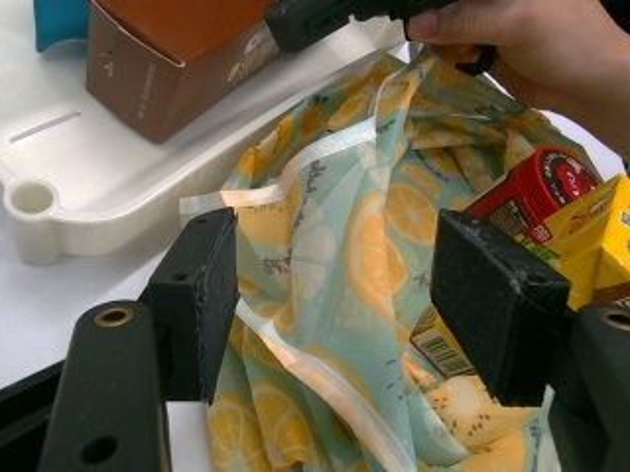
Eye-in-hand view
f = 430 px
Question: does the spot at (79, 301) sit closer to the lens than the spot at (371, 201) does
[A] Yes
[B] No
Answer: B

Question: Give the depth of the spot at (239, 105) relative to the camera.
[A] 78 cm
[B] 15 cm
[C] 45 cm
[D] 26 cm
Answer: D

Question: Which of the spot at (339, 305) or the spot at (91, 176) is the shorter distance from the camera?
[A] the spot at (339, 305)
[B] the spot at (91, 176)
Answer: A

